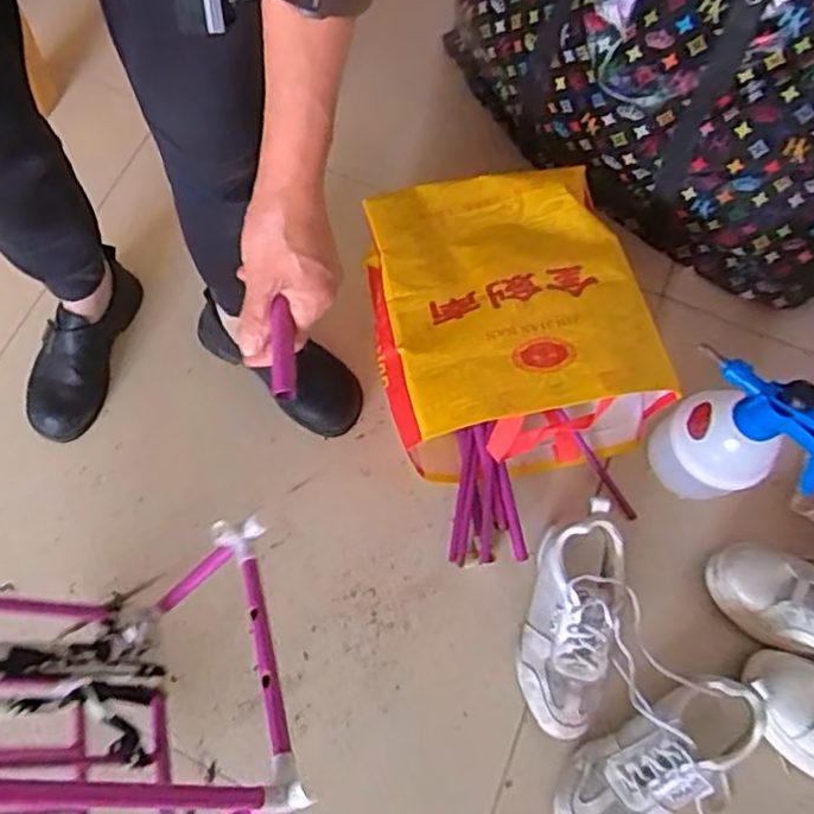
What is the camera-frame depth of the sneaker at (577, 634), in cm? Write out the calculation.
Edge pixels: (595, 499), (553, 738)
Actual size across the line of sight ≈ 28.1 cm
Size in the image = sqrt((595 - 553)^2 + (738 - 499)^2) = 243 px
Focal length ≈ 750 px
Depth = focal length * actual size / size in the image = 750 * 28.1 / 243 = 86.7 cm
